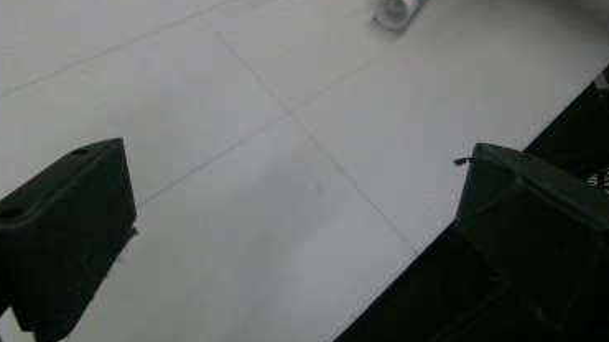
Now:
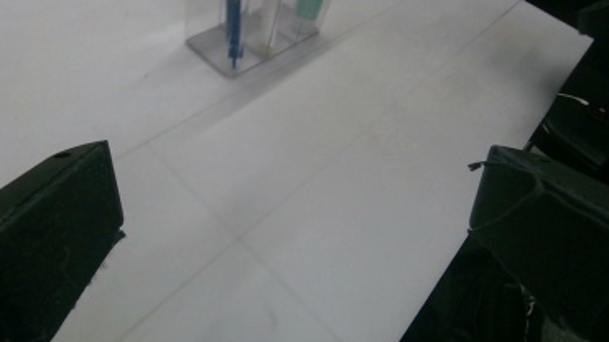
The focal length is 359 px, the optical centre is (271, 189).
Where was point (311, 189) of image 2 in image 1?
[367, 76]
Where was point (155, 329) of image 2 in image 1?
[203, 184]
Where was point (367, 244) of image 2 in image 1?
[422, 134]
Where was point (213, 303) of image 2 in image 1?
[260, 168]
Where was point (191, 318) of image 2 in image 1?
[238, 178]
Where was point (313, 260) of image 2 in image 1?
[364, 142]
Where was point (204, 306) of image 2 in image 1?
[252, 170]
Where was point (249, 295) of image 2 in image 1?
[296, 165]
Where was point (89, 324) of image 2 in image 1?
[141, 172]
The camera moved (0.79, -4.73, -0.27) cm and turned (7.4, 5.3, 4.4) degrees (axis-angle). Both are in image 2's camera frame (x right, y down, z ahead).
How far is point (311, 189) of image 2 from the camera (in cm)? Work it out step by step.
In image 1: (367, 76)
Lens distortion: small
Corrected for the turn = (367, 76) rotated by (-7.4, -5.3, -4.4) degrees = (323, 121)
Parallax in y = 121 - 189 = -68 px
Pixels from centre = 121 - 189 = -68 px
Depth = (focal length × move down - pixels from centre × move ahead) / parallax = (359 × (-4.73) - (-68) × (-0.27)) / (-68) = (-1698.07 - 18.36) / (-68) = -1716.43 / (-68) = 25.2 cm
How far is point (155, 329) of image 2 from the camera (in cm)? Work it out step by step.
In image 1: (203, 184)
Lens distortion: small
Corrected for the turn = (203, 184) rotated by (-7.4, -5.3, -4.4) degrees = (169, 238)
Parallax in y = 238 - 329 = -91 px
Pixels from centre = 238 - 189 = 49 px
Depth = (focal length × move down - pixels from centre × move ahead) / parallax = (359 × (-4.73) - 49 × (-0.27)) / (-91) = (-1698.07 - (-13.23)) / (-91) = -1684.84 / (-91) = 18.5 cm
